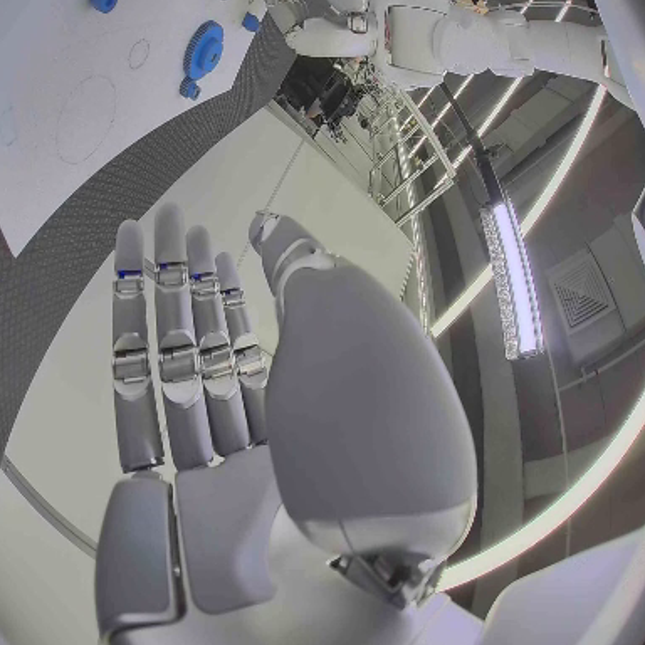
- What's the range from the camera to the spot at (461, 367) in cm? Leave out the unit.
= 243
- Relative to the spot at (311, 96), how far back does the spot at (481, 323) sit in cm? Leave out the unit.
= 72
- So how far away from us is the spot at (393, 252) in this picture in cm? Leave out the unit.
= 154
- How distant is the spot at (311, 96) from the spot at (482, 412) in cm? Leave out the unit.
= 296
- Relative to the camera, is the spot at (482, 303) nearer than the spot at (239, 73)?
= No
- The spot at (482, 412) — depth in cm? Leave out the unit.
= 207
